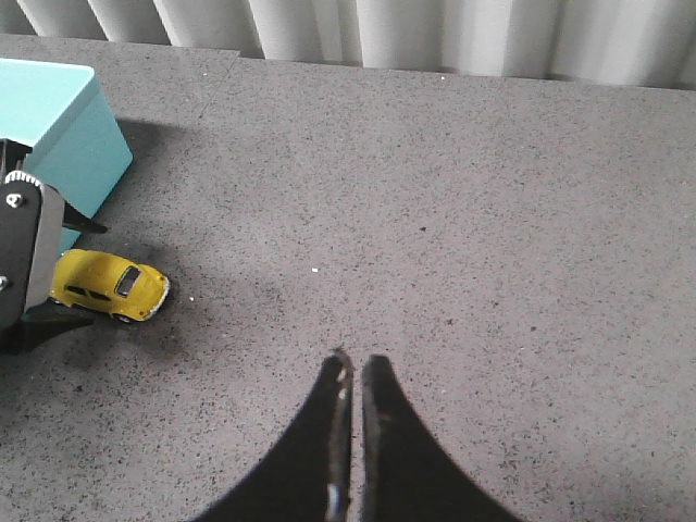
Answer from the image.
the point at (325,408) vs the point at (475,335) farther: The point at (475,335)
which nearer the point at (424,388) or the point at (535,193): The point at (424,388)
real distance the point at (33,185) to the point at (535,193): 38.0 cm
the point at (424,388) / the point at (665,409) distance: 15.5 cm
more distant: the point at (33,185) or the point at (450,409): The point at (450,409)
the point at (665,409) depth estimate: 35.1 cm
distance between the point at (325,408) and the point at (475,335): 32.4 cm
